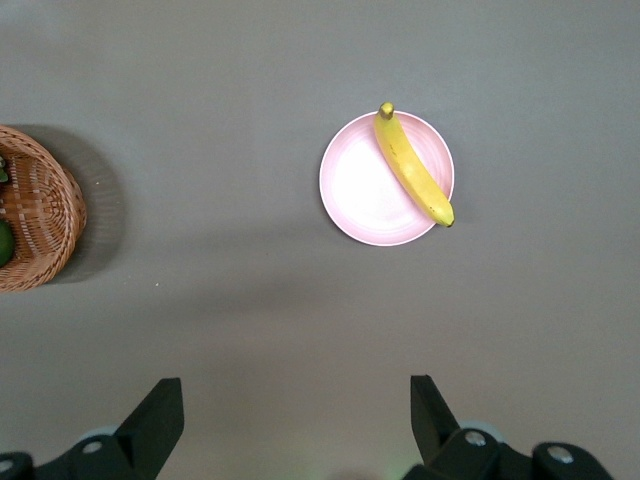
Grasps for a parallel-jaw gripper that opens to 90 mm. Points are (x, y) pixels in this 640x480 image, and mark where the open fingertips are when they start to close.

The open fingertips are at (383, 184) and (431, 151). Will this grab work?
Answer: Yes

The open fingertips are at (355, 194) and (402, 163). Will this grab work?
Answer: No

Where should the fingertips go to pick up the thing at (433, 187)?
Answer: [[392, 182], [426, 159]]

